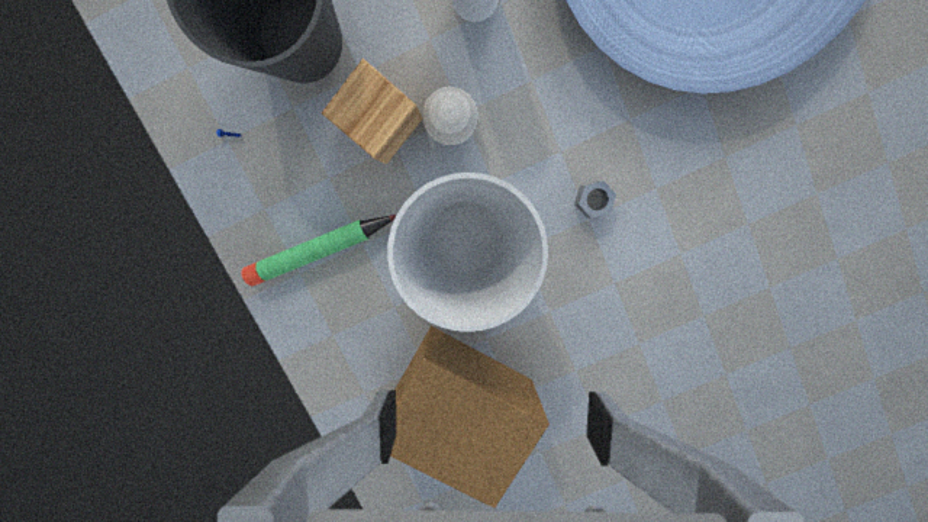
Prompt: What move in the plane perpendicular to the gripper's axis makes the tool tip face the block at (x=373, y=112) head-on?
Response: 7.1 cm left / 13.4 cm up.

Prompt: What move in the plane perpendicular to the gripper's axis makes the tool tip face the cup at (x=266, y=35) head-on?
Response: 15.8 cm left / 19.6 cm up.

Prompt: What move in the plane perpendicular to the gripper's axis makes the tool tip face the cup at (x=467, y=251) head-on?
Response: 0.9 cm left / 3.5 cm up.

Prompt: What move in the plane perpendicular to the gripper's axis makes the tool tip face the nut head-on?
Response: 10.0 cm right / 7.7 cm up.

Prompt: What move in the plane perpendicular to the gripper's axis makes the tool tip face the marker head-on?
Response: 12.8 cm left / 3.8 cm up.

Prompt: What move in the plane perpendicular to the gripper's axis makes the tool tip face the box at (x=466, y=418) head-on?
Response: 1.0 cm left / 7.2 cm down.

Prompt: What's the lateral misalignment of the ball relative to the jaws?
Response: 2.1 cm left.

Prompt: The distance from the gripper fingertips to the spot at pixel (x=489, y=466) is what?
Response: 15.5 cm.

